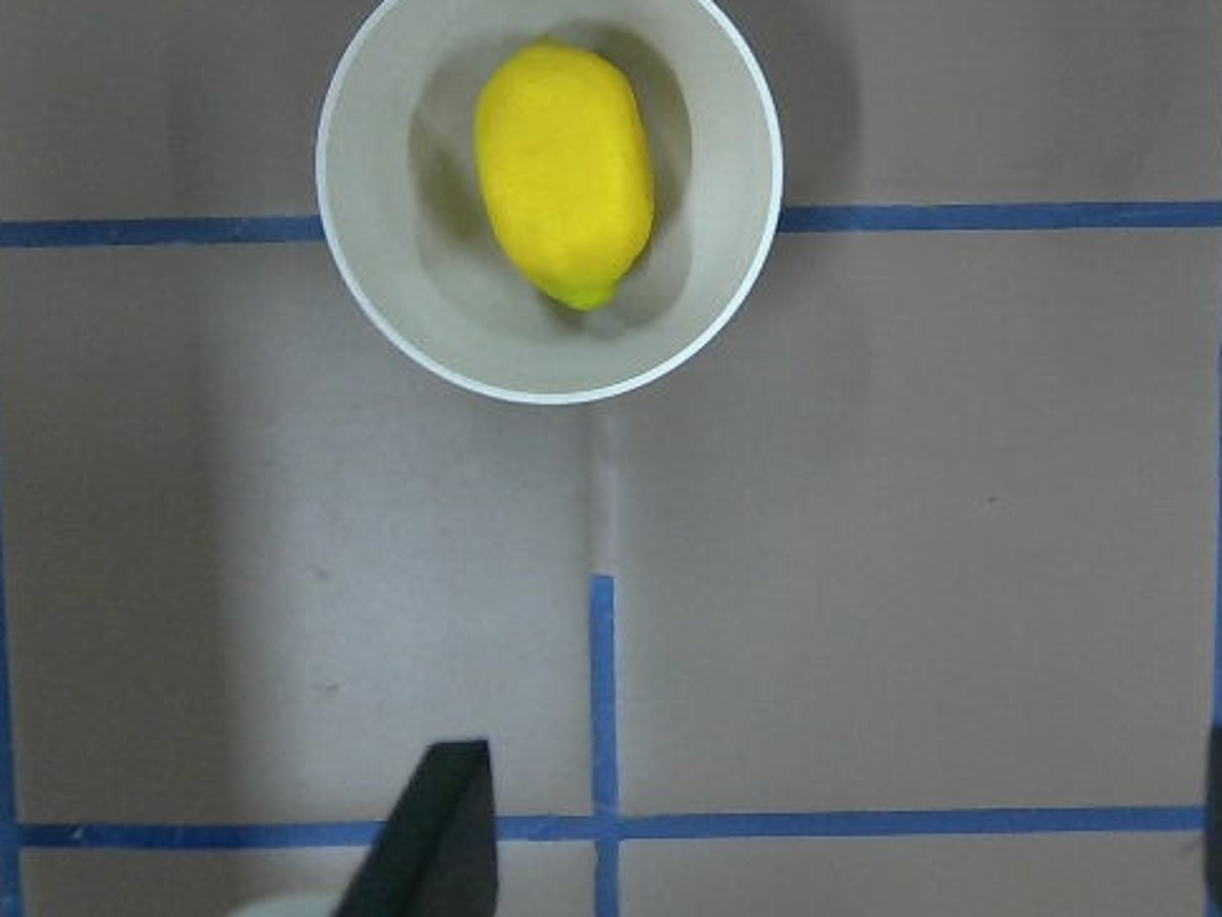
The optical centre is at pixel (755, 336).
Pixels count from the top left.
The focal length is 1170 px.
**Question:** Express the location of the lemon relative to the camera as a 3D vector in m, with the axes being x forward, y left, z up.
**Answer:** [0.392, 0.065, 0.063]

